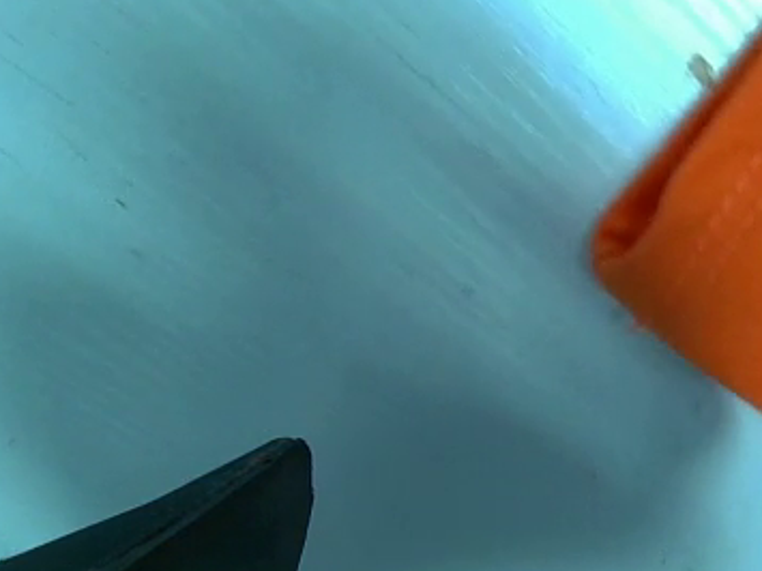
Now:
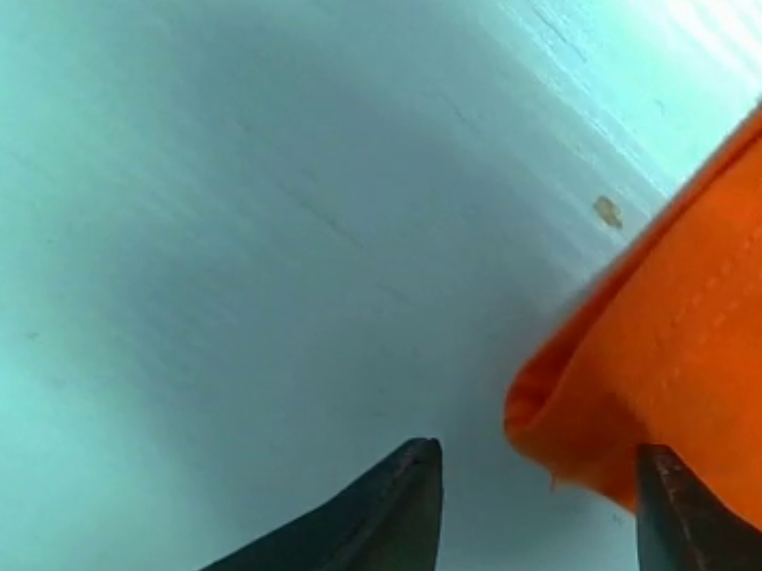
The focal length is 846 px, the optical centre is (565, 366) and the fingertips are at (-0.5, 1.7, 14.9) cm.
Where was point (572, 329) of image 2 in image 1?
[659, 166]
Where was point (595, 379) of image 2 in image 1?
[683, 216]
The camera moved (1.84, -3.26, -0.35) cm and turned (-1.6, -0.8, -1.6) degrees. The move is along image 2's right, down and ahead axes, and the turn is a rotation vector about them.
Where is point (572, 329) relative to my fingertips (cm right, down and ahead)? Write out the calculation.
In image 1: (659, 166)
Lens distortion: small
With the camera's turn undone = (659, 166) rotated by (1.6, 0.8, 1.6) degrees = (678, 143)
Shift in y = 143 - 329 = -186 px
Pixels from centre = 143 - 366 = -223 px
Depth = (focal length * move down - pixels from centre * move ahead) / shift = (846 * (-3.26) - (-223) * (-0.35)) / (-186) = (-2757.96 - 78.05) / (-186) = -2836.01 / (-186) = 15.2 cm
Right of the camera = (x - centre x) * depth / focal length = (572 - 565) * 15.2 / 846 = 0.1 cm
Down from the camera = (y - centre y) * depth / focal length = (329 - 366) * 15.2 / 846 = -0.7 cm
From the fingertips = (right, down, depth) - fingertips = (0.1, -0.7, 15.2) - (-0.5, 1.7, 14.9) = (0.6, -2.4, 0.3) cm
Between the fingers? no
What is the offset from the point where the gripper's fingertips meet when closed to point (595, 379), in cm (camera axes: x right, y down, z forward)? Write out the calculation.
In image 1: (683, 216)
Lens distortion: small
With the camera's turn undone = (683, 216) rotated by (1.6, 0.8, 1.6) degrees = (700, 195)
Shift in y = 195 - 379 = -184 px
Pixels from centre = 195 - 366 = -171 px
Depth = (focal length * move down - pixels from centre * move ahead) / shift = (846 * (-3.26) - (-171) * (-0.35)) / (-184) = (-2757.96 - 59.85) / (-184) = -2817.81 / (-184) = 15.3 cm
Right of the camera = (x - centre x) * depth / focal length = (595 - 565) * 15.3 / 846 = 0.5 cm
Down from the camera = (y - centre y) * depth / focal length = (379 - 366) * 15.3 / 846 = 0.2 cm
From the fingertips = (right, down, depth) - fingertips = (0.5, 0.2, 15.3) - (-0.5, 1.7, 14.9) = (1.0, -1.5, 0.4) cm
Between the fingers? maybe
